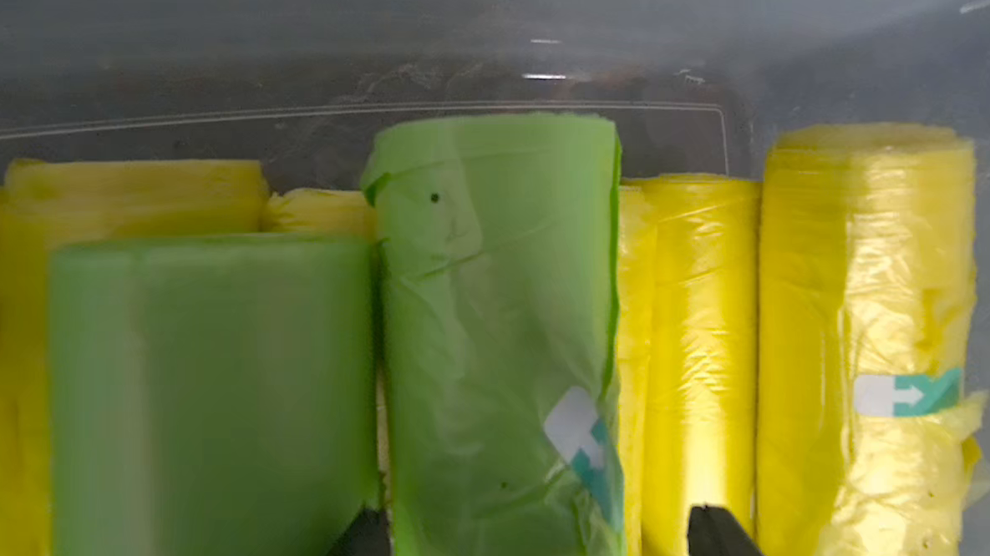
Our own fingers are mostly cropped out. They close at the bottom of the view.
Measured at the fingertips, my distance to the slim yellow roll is 8.5 cm.
